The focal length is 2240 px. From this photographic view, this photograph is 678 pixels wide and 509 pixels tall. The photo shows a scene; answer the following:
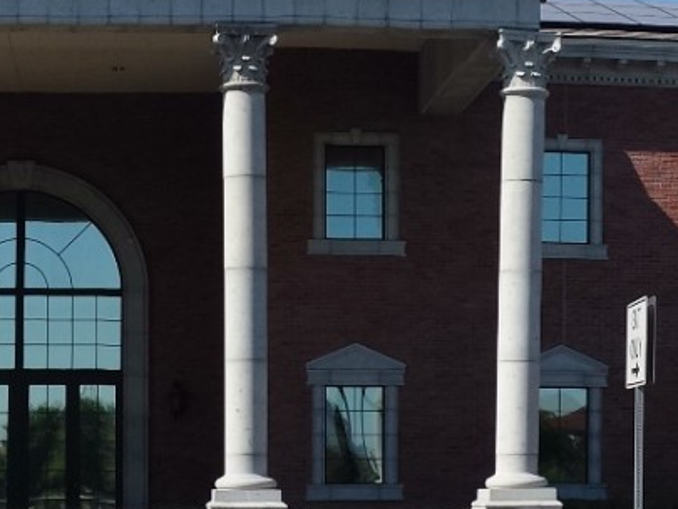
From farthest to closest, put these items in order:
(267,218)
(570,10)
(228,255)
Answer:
(570,10) → (267,218) → (228,255)

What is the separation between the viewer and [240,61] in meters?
27.1

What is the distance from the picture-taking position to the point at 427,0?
2748cm

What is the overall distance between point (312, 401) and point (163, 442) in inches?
91.1

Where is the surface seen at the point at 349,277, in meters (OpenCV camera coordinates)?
(0.13, 0.33, 33.57)

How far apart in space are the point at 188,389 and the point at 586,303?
6189mm

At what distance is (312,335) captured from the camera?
3344 cm

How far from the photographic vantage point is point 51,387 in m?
33.8

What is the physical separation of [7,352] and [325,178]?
5489 mm

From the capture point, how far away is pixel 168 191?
33.7 meters

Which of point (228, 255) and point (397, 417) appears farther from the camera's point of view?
point (397, 417)

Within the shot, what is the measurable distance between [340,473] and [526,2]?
884 centimetres

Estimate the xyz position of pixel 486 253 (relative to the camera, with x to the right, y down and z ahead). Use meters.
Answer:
(2.16, -0.02, 34.04)

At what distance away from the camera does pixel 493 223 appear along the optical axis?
3404 cm

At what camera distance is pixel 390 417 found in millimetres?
33625

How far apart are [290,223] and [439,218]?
227cm

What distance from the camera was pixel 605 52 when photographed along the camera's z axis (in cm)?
3414

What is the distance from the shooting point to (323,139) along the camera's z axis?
33455mm

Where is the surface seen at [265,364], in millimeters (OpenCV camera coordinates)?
(-909, 1333, 27418)

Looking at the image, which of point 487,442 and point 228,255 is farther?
point 487,442

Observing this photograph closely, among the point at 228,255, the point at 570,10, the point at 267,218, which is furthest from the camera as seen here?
the point at 570,10

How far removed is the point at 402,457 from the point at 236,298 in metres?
7.49
